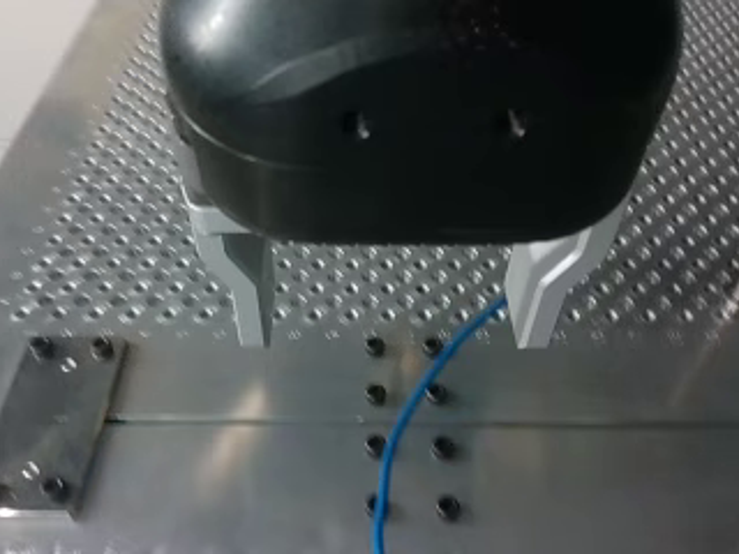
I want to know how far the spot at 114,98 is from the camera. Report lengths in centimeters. approximately 53.7 cm
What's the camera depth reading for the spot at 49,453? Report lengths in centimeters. approximately 31.2 cm
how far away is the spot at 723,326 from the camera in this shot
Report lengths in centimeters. approximately 38.2 cm
